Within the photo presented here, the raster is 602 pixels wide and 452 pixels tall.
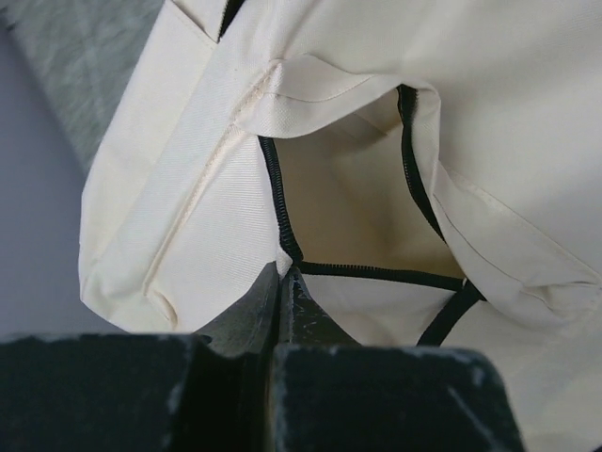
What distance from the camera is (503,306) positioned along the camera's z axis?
0.237m

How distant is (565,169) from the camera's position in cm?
22.4

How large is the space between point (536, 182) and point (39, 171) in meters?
0.515

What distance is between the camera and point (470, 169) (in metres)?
0.248

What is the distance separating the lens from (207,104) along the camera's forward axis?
0.189 metres

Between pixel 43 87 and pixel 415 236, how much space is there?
0.509 metres

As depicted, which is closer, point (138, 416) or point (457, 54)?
point (138, 416)

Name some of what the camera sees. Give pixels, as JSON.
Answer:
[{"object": "black zipper", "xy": [282, 217]}]

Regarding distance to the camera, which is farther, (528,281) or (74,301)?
(74,301)

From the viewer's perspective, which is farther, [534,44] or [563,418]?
[563,418]

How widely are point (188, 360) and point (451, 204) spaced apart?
0.779ft

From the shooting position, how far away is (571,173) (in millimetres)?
222

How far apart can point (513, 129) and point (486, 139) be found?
16mm

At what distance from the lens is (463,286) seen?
0.761 feet

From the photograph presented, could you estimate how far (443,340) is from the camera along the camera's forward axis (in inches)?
9.16

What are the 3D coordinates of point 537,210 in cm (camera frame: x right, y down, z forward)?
(15.3, -1.2, 23.5)

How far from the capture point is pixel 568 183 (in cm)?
22.4

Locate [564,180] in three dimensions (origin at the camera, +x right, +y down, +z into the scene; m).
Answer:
(0.164, -0.030, 0.225)
